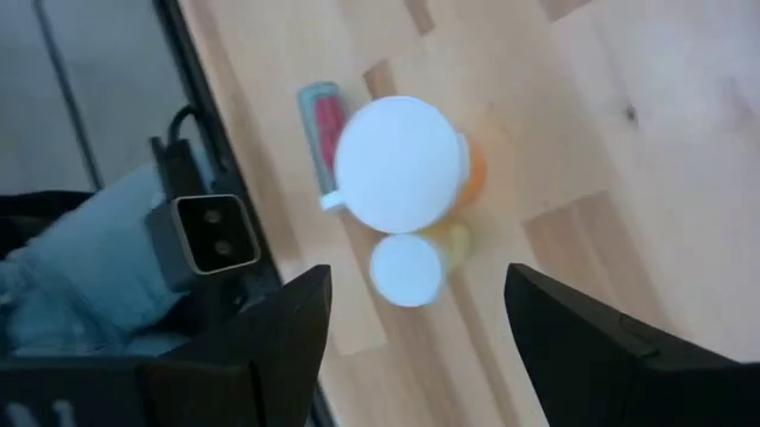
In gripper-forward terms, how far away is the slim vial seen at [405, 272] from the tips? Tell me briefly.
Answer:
2.3 cm along the approach axis.
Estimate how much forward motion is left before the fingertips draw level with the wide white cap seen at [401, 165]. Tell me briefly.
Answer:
About 2.8 cm along the axis.
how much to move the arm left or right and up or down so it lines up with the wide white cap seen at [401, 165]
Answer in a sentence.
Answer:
The move is 0.5 cm to the left and 2.6 cm up.
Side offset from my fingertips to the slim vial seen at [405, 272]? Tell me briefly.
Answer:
Looks like 0.3 cm to the left.
